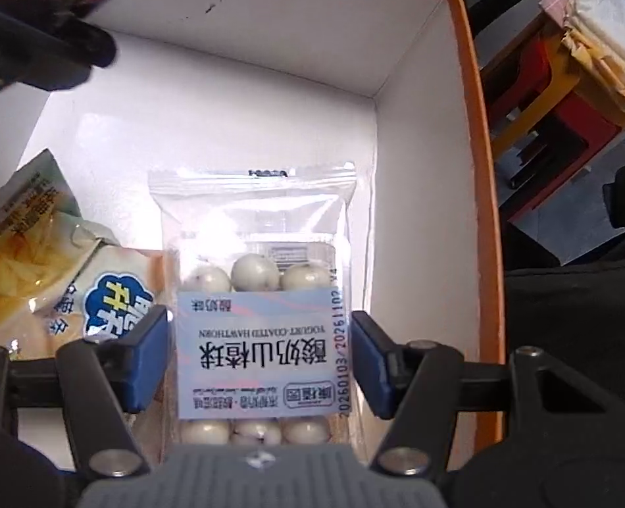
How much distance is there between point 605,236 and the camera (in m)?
1.416

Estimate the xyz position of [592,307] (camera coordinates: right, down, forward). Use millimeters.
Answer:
(297, 63, 462)

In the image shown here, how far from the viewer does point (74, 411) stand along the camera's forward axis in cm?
6.8

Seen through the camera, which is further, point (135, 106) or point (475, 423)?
point (135, 106)

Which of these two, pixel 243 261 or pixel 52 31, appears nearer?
pixel 52 31

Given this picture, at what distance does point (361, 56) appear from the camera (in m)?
0.291

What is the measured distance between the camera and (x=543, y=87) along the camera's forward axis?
86.1 centimetres

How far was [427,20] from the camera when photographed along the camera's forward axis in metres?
0.256

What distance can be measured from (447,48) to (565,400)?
0.663 feet

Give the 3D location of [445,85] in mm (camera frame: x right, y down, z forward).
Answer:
(67, -82, 230)

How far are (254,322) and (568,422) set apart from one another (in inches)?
3.55

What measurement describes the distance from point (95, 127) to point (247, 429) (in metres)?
0.202

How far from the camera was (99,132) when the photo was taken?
0.837ft

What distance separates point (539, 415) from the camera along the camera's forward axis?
7.0 cm

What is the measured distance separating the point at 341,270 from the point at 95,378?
0.284 feet

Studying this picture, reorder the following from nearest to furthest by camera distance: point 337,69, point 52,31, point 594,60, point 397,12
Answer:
point 52,31 → point 397,12 → point 337,69 → point 594,60

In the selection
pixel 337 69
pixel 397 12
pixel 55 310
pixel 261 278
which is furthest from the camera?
pixel 337 69

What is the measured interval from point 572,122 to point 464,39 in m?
0.822

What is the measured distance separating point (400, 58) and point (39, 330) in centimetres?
25.2

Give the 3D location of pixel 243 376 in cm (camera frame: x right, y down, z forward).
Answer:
(-1.8, 3.4, 13.3)

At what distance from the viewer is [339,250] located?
15.3cm

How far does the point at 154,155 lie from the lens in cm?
26.2

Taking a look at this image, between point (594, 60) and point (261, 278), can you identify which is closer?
point (261, 278)
